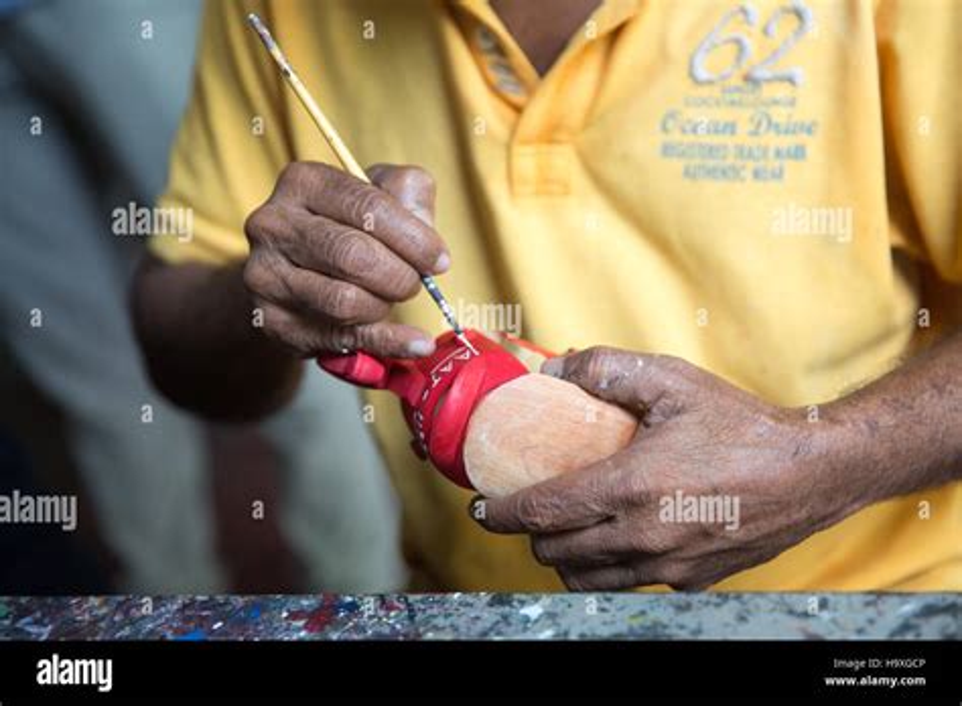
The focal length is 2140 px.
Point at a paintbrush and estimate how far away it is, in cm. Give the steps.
Position in the image: (346, 159)
Endpoints: (252, 13), (475, 354)
Size in the image = √((475 − 252)² + (354 − 13)²) = 407 px
Actual size ≈ 17.5 cm
Depth = focal length × actual size / size in the image = 2140 × 17.5 / 407 = 92.0 cm
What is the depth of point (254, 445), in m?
1.103
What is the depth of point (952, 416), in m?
0.969
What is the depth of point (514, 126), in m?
0.973
